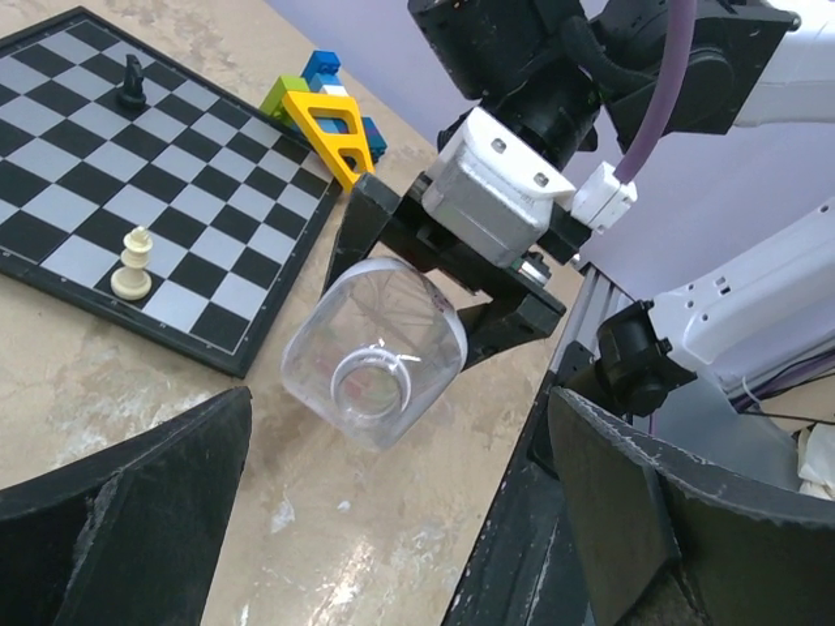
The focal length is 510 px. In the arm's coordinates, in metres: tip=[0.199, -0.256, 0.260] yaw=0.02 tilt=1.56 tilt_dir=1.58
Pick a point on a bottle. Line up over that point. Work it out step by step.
Bottle: pixel (379, 351)
Going straight down, the gripper lands at: (223, 589)
Offset right in the image ≈ 0.004 m
Offset up in the image ≈ 0.036 m
Image right, in the arm's axes = (cos(yaw), sin(yaw)) = (cos(0.02), sin(0.02)) = (1.000, 0.020)
Image up, in the arm's axes = (-sin(yaw), cos(yaw)) = (-0.020, 1.000)
Move = offset right * image right + offset up * image up = 0.004 * (1.000, 0.020) + 0.036 * (-0.020, 1.000) = (0.003, 0.036) m
New position = tip + move = (0.199, -0.256) + (0.003, 0.036) = (0.202, -0.220) m
Length of the move = sqrt(0.003^2 + 0.036^2) = 0.036 m
Already lined up (within 0.02 m)? 0.036 >= 0.02, so no
